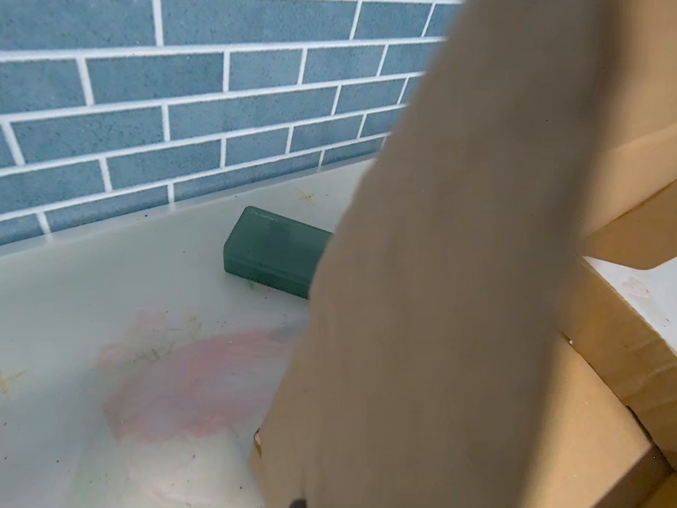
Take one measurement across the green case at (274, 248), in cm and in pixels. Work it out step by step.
Actual size: about 7.0 cm
Edges: (262, 284), (285, 217)
Apparent size = sqrt((285 - 262)^2 + (284 - 217)^2) = 71 px
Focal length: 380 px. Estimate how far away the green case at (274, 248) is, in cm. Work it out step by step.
Depth = focal length * actual size / apparent size = 380 * 7.0 / 71 = 37.5 cm
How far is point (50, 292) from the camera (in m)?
0.314
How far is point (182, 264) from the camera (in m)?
0.358
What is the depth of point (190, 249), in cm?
37.2
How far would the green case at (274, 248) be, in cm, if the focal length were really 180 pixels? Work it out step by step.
Depth = focal length * actual size / apparent size = 180 * 7.0 / 71 = 17.7 cm
